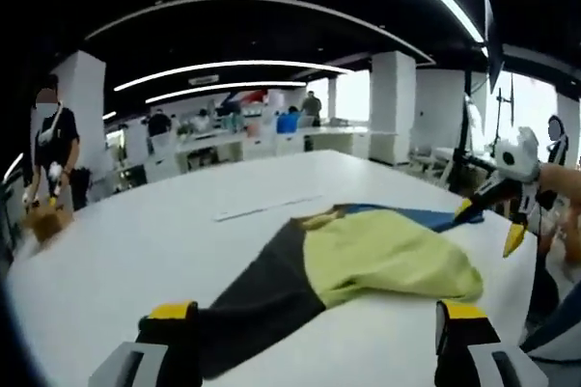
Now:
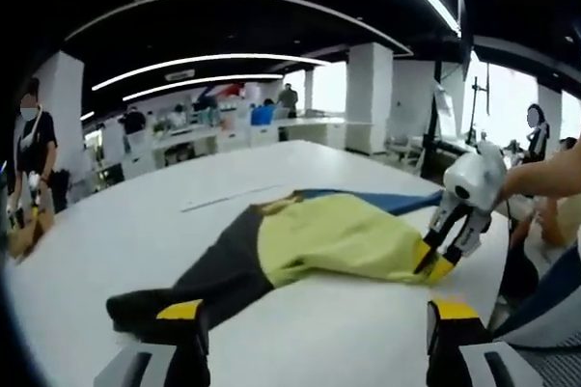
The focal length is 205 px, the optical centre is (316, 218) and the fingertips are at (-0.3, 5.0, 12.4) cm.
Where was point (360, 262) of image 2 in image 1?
[410, 281]
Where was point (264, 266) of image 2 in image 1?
[315, 286]
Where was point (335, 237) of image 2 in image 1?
[384, 255]
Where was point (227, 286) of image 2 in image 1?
[276, 305]
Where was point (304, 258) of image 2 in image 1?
[356, 278]
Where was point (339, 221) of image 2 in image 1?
[386, 239]
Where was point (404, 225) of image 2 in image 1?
[448, 242]
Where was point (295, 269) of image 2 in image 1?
[347, 289]
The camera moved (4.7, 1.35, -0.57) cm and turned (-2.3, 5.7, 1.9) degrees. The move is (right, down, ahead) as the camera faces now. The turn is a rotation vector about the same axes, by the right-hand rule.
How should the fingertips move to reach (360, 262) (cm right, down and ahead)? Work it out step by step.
Match in image 1: (410, 281)
Lens distortion: too large to triangulate
Depth ≈ 27.6 cm
Right of the camera ≈ 6.2 cm
Down from the camera ≈ 6.0 cm
From the fingertips = (right, down, depth) - fingertips = (6.2, 6.0, 27.6) - (-0.3, 5.0, 12.4) = (6.5, 1.0, 15.2) cm
Would closing now pinch that exact spot? no
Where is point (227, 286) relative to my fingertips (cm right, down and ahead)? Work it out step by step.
Match in image 1: (276, 305)
Lens distortion: too large to triangulate
Depth ≈ 23.8 cm
Right of the camera ≈ -11.5 cm
Down from the camera ≈ 8.7 cm
From the fingertips = (right, down, depth) - fingertips = (-11.5, 8.7, 23.8) - (-0.3, 5.0, 12.4) = (-11.2, 3.7, 11.4) cm
Would closing now pinch that exact spot? no
